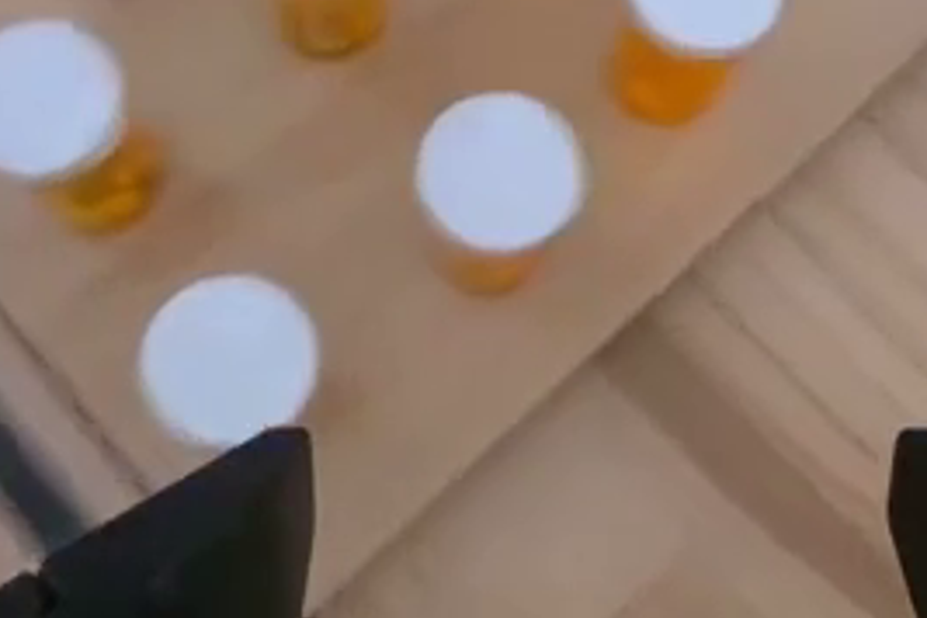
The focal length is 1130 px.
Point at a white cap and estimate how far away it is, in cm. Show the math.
Position in the image: (227, 345)
Opposite edges: (143, 392), (311, 325)
Size in pixels = sqrt((311 - 143)**2 + (392 - 325)**2) = 181 px
Real size ~ 4.6 cm
Distance from the camera = focal length * real size / size in pixels = 1130 * 4.6 / 181 = 28.7 cm
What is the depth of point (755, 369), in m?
0.414
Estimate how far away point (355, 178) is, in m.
0.378
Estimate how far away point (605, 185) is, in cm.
38.3
